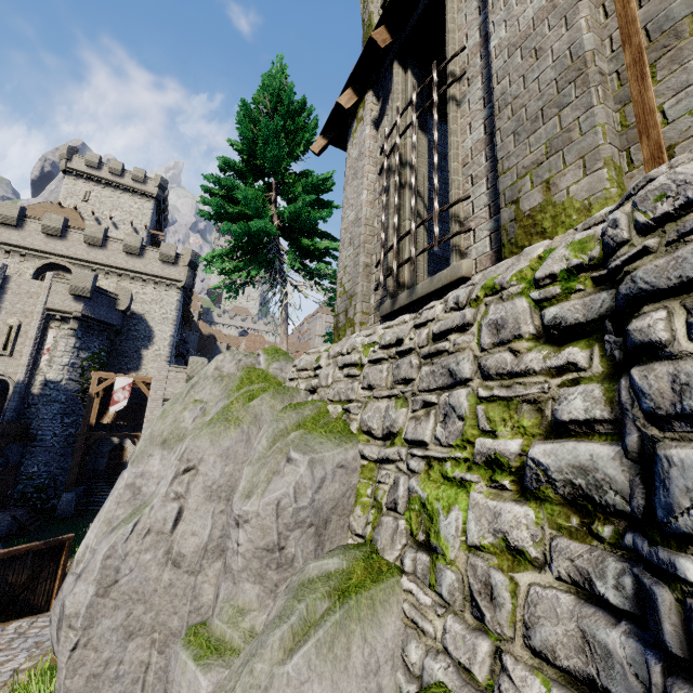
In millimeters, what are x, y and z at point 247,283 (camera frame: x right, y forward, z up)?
(-3896, 13625, 2491)

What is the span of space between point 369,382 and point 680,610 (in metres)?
3.38

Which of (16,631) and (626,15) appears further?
(16,631)

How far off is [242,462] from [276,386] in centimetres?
167

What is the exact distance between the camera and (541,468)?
2.00 m

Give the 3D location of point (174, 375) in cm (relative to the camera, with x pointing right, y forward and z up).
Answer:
(-1330, 2684, -222)

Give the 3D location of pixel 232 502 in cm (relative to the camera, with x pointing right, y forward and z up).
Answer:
(-122, 371, -168)

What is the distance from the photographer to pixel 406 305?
15.7ft

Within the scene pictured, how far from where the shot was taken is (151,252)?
33562 millimetres

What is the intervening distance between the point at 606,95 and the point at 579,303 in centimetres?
193

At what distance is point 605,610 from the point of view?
1.60 m

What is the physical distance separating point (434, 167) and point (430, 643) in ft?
15.6

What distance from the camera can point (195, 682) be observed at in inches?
110

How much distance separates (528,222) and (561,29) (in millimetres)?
1746

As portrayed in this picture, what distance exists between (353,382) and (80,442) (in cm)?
2772

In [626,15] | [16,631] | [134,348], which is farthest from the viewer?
[134,348]

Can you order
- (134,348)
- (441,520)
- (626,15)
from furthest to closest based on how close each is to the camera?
(134,348) > (626,15) > (441,520)

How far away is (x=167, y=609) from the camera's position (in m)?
3.74

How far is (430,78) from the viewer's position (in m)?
4.87

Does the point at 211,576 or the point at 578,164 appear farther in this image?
the point at 211,576

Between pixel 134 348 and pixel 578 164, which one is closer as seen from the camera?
pixel 578 164

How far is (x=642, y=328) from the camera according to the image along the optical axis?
5.39ft

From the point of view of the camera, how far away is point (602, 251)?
212cm
